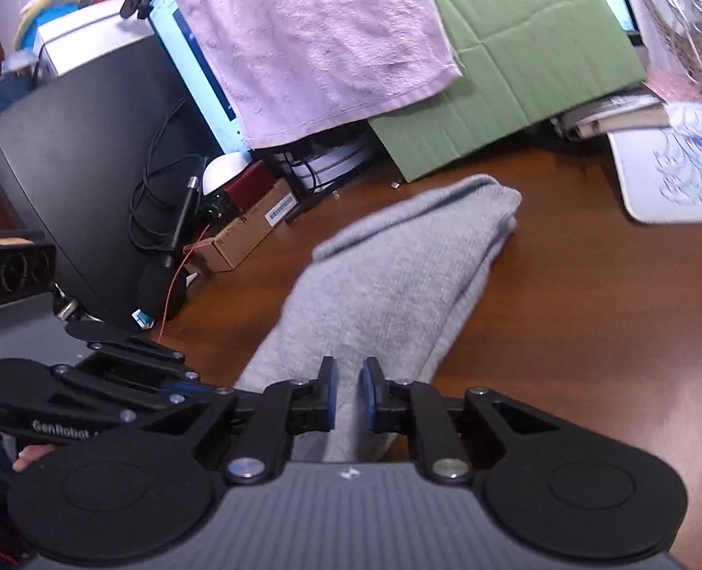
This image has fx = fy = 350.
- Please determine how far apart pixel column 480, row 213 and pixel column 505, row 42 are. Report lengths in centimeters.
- Roughly 19.2 cm.
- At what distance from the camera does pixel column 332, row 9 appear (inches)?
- Roughly 10.6 in.
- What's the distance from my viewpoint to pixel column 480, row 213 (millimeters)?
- Roughly 191 mm.
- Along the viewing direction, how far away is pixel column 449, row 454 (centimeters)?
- Roughly 6.0 cm.
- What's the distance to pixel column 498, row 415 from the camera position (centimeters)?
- Roughly 7.4 cm.
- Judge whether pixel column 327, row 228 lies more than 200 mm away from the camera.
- Yes.
